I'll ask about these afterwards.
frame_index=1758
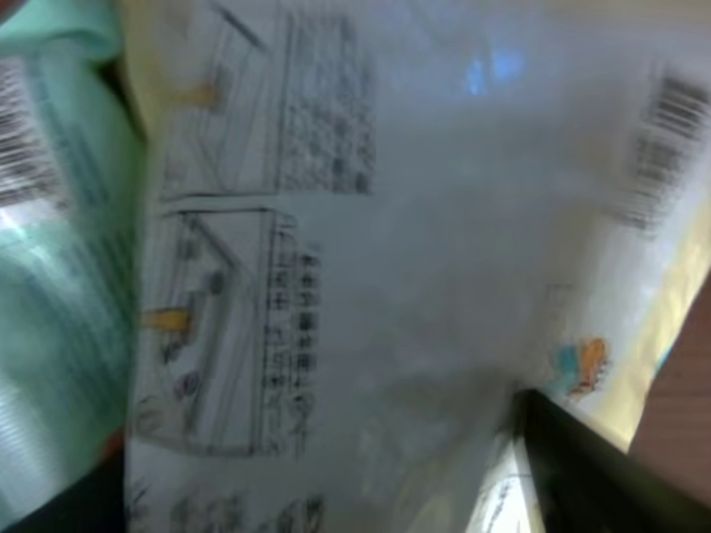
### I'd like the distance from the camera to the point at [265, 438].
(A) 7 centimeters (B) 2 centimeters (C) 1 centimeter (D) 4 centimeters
A

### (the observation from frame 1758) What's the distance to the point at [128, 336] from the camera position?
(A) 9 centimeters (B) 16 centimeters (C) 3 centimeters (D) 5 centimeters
A

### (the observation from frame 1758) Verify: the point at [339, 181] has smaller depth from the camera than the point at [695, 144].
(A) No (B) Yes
B

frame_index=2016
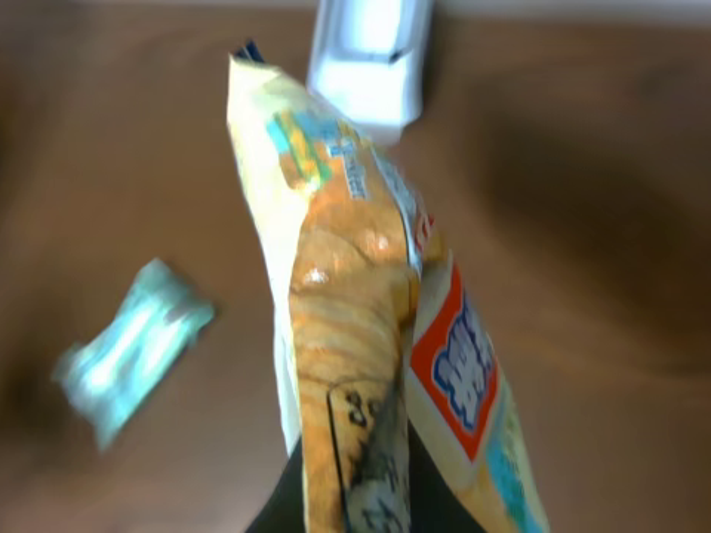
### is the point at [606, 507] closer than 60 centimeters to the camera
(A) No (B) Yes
B

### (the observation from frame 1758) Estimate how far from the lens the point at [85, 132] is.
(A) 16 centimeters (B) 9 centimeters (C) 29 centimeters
B

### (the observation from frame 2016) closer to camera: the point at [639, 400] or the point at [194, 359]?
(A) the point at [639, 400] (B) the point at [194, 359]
A

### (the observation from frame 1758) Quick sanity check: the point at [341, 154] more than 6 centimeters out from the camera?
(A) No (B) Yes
B

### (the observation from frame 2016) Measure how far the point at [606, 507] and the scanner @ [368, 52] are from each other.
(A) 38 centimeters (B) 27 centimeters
A

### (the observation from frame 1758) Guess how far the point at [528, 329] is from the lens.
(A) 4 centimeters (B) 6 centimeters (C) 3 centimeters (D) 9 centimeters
D

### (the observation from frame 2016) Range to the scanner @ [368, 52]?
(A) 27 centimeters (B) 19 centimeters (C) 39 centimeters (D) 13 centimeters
C

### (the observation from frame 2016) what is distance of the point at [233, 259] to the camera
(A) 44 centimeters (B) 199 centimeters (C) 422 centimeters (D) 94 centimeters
A

